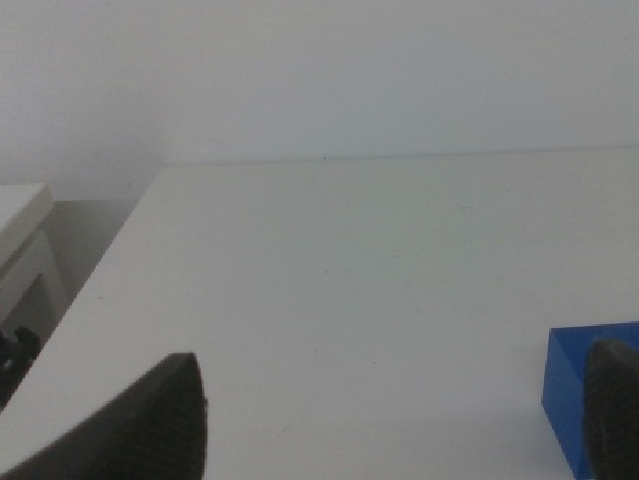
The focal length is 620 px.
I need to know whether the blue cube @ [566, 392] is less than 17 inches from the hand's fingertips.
yes
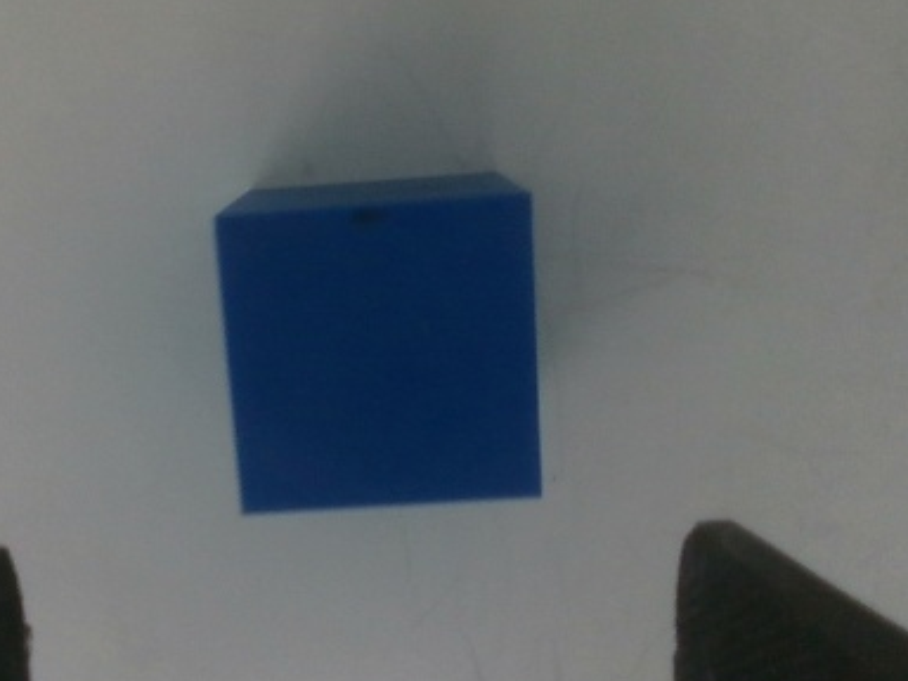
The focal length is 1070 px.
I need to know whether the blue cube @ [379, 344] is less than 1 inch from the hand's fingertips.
no
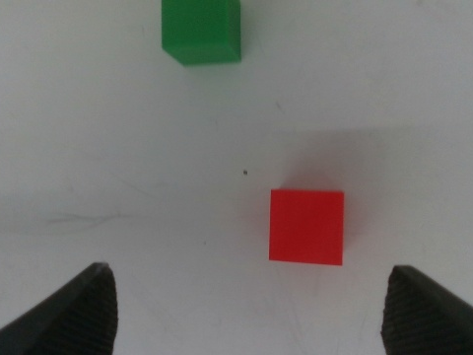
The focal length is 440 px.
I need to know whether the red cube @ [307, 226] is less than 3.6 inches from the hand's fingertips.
no
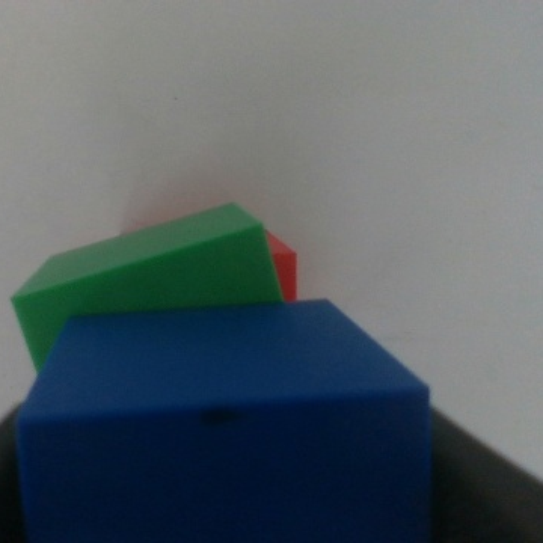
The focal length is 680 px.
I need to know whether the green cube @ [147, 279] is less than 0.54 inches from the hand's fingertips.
no
